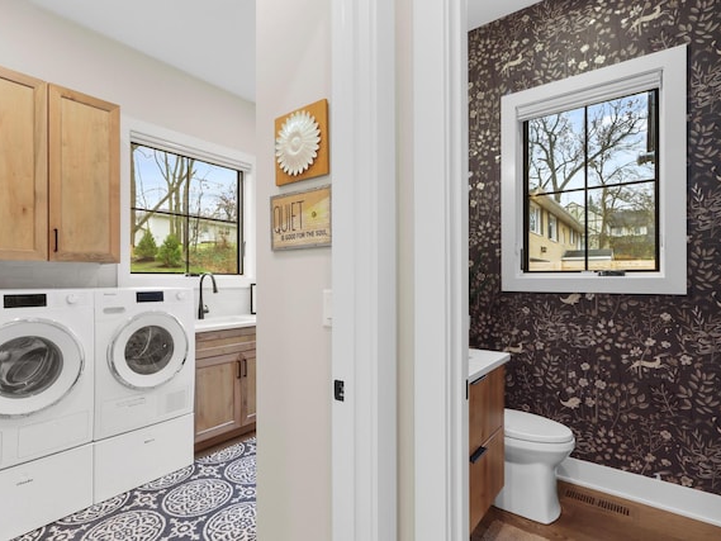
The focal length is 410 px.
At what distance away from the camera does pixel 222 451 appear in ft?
9.20

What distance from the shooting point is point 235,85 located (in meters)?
3.43

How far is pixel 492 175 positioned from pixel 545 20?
94 centimetres

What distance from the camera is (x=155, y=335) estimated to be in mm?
2489

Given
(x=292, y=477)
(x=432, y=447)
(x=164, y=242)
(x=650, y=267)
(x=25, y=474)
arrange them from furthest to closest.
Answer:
(x=164, y=242) > (x=650, y=267) > (x=25, y=474) > (x=292, y=477) > (x=432, y=447)

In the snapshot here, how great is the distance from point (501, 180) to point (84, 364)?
8.56ft

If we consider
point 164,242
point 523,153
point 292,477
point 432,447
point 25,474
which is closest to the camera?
point 432,447

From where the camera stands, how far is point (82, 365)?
2041mm

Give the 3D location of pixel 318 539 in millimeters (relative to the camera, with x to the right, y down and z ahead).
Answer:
(-119, 755, 1142)

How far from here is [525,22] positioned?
2569 mm

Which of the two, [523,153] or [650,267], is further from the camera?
[523,153]

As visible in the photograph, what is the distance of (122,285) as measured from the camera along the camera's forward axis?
281 centimetres

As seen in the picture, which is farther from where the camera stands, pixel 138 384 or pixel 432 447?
pixel 138 384

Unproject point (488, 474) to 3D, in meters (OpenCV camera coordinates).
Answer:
(0.55, 0.87, 1.77)

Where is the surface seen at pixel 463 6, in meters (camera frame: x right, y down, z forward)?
(0.26, -0.66, 1.03)

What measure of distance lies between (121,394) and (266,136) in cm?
180

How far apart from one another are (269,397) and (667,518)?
6.97 ft

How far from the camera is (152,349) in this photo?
248cm

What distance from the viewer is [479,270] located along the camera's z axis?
2737 millimetres

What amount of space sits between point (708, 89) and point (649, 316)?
3.72ft

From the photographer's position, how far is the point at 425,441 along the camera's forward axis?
3.36 ft

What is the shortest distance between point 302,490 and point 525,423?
136 cm

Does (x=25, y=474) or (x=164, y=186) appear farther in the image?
(x=164, y=186)
